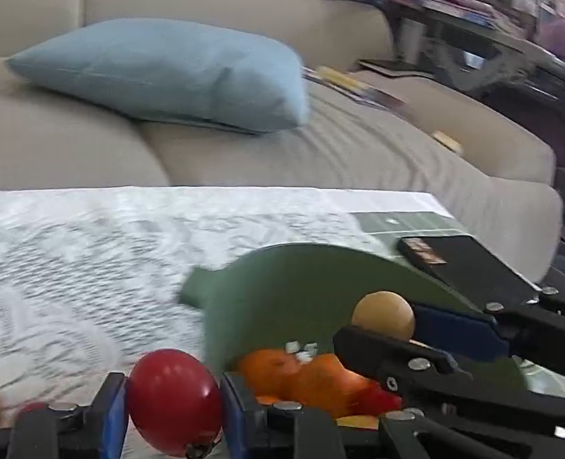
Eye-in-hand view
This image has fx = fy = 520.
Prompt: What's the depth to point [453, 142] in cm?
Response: 112.8

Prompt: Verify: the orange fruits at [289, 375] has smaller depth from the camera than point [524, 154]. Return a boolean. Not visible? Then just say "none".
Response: true

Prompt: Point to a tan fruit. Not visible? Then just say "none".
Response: [383, 314]

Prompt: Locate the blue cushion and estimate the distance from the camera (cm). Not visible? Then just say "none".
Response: [171, 74], 70.6 centimeters

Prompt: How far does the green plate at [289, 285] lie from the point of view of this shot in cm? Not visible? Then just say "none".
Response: 33.8

